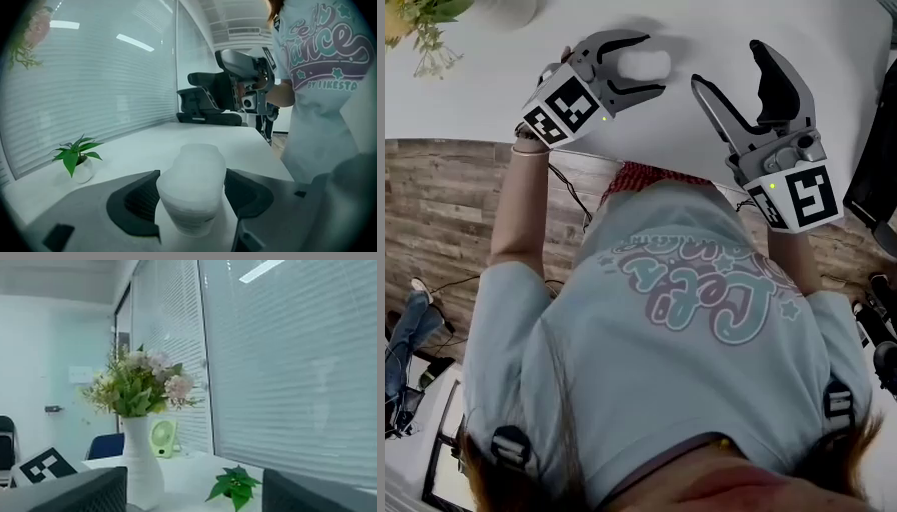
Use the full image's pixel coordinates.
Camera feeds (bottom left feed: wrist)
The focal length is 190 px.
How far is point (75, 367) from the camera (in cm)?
216.7
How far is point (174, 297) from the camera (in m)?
1.050
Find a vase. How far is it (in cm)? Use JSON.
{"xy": [142, 477], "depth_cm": 35.1}
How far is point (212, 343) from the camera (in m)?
0.760
